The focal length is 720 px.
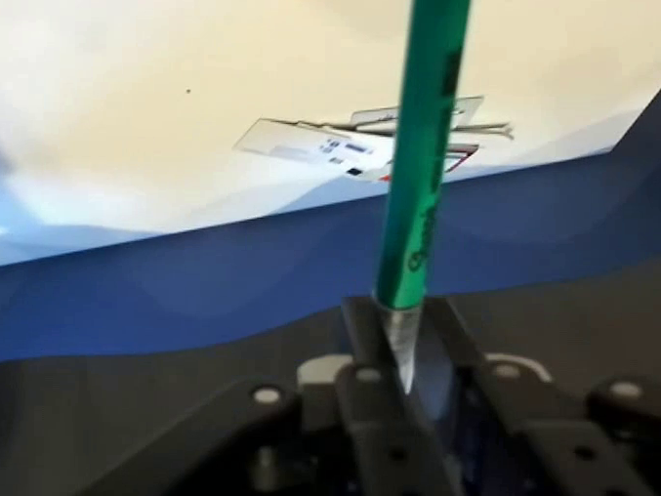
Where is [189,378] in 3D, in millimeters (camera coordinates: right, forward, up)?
(-137, 686, -127)

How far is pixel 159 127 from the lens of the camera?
542mm

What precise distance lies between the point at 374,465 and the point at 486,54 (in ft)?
1.557

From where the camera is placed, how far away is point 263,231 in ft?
2.516

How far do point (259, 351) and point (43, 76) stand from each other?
1.133ft

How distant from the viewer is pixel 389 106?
1.899ft

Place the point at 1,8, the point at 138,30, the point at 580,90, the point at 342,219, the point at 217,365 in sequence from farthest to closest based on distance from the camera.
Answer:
the point at 342,219 → the point at 217,365 → the point at 580,90 → the point at 138,30 → the point at 1,8

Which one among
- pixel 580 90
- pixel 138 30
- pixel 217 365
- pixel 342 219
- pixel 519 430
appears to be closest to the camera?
pixel 519 430

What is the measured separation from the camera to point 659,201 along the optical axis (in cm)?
73.4

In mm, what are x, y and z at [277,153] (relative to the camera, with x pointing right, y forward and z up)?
(-47, 622, 82)

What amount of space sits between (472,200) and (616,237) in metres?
0.142

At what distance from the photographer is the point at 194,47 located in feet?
1.473

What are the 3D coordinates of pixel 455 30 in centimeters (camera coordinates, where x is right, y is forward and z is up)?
(2.0, 12.2, 3.6)

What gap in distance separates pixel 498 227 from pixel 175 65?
1.334 feet

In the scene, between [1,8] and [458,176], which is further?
[458,176]

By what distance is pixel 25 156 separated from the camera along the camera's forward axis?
1.793 ft

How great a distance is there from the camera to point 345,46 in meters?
0.480

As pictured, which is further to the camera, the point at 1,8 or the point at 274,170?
the point at 274,170

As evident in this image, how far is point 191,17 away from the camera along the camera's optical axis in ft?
1.373

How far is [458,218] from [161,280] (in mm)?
321

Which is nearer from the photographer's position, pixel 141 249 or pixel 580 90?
pixel 580 90

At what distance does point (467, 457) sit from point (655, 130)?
0.706 m

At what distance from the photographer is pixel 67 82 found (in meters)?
0.460
